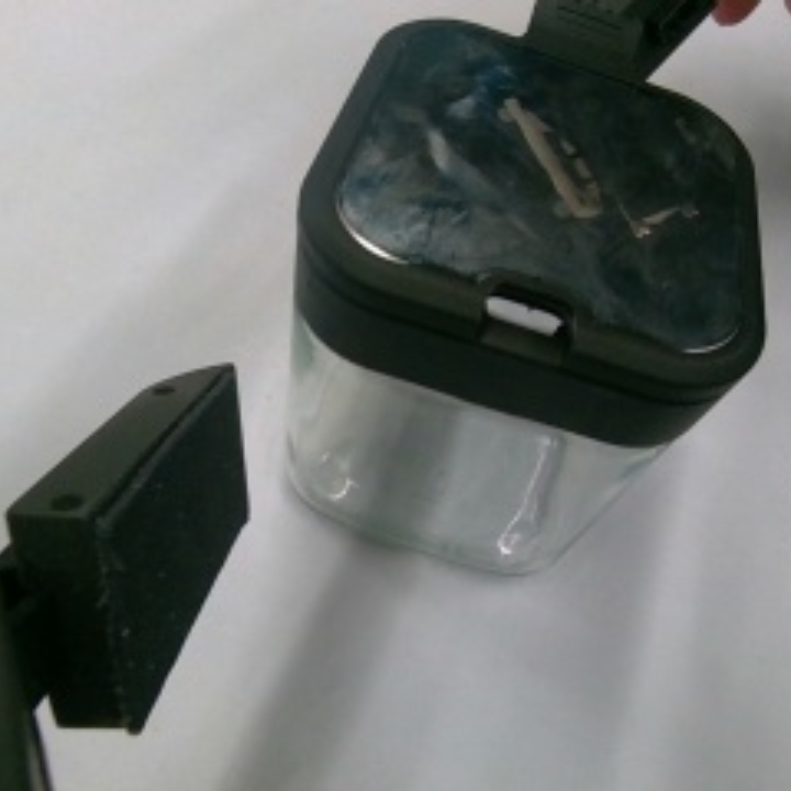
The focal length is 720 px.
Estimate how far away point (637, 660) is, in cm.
16.4
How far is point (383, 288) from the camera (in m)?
0.099
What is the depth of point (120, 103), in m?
0.230
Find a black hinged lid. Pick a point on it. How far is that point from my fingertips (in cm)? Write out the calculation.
Where the fingertips would meet: at (515, 408), depth ≈ 11.2 cm
Black hinged lid: at (532, 275), depth ≈ 10.3 cm
Forward = object depth − fingertip depth = 10.3 − 11.2 = -0.9 cm
Right of the fingertips ≈ 0.2 cm
Down from the fingertips ≈ -1.9 cm
Distance = √(forward² + right² + down²) = √((-0.9)² + 0.2² + (-1.9)²) = 2.1 cm
